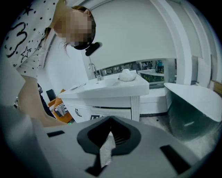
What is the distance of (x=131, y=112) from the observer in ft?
0.97

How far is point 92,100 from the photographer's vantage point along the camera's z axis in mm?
358

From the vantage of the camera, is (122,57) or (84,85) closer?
(122,57)

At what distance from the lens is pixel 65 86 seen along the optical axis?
1.28 meters

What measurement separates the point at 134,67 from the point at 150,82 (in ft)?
2.85

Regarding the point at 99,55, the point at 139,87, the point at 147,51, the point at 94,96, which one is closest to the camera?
the point at 139,87

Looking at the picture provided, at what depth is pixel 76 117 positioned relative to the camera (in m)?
0.65

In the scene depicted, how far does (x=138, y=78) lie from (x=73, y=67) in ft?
4.00

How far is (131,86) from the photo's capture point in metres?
0.20

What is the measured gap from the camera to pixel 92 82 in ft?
2.70

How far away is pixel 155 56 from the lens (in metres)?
0.57

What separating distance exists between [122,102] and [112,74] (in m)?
0.52

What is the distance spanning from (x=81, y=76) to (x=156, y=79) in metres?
1.80

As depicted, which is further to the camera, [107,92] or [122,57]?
[122,57]

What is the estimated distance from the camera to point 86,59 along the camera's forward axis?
33.61 inches

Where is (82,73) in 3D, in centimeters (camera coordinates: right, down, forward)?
(-54.8, -29.7, 88.4)

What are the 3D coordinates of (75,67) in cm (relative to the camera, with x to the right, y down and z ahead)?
(-72.7, -44.5, 88.5)
